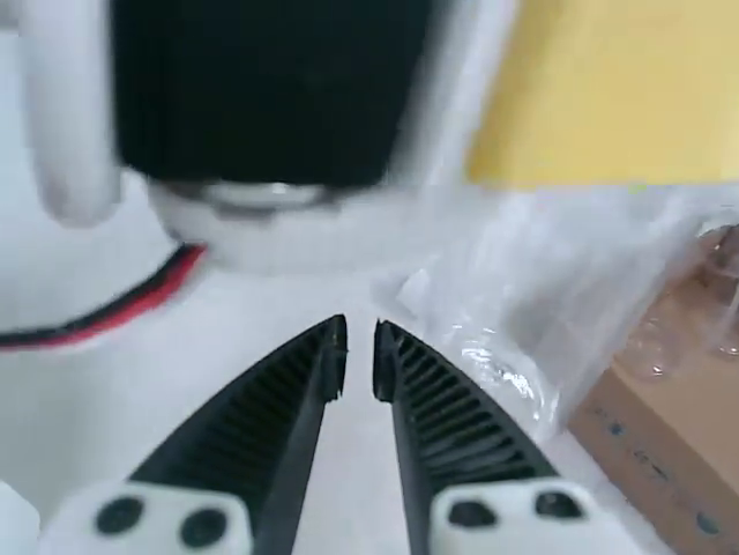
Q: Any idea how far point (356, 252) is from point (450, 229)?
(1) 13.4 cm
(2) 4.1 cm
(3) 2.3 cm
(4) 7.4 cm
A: (4) 7.4 cm
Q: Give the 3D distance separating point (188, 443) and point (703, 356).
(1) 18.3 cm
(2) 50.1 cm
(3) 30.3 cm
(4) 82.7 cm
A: (3) 30.3 cm
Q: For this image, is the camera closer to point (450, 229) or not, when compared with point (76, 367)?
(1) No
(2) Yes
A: (1) No
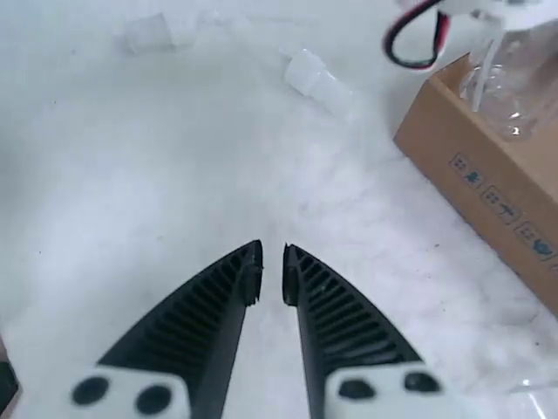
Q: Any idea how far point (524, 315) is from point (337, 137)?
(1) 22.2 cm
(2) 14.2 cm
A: (2) 14.2 cm
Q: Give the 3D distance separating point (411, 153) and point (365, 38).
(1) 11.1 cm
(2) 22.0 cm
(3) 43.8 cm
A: (1) 11.1 cm
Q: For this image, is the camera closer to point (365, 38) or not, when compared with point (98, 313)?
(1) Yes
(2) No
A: (2) No
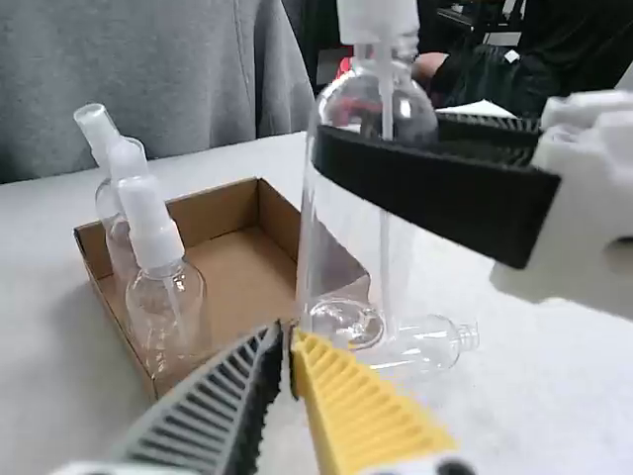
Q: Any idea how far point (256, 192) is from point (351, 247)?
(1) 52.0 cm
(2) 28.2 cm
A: (2) 28.2 cm
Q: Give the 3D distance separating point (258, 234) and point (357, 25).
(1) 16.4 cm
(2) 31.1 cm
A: (2) 31.1 cm
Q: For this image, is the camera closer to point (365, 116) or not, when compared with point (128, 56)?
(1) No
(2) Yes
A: (2) Yes
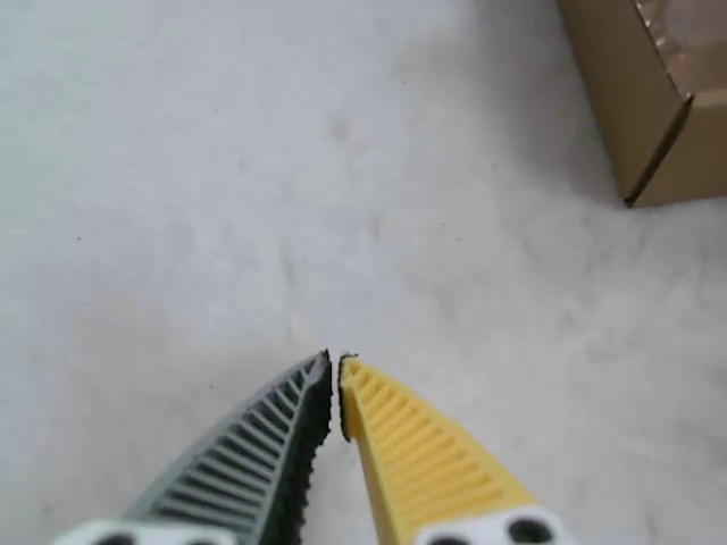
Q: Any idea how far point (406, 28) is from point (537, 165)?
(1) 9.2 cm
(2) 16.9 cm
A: (1) 9.2 cm
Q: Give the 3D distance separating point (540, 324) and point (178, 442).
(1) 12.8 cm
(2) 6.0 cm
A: (1) 12.8 cm
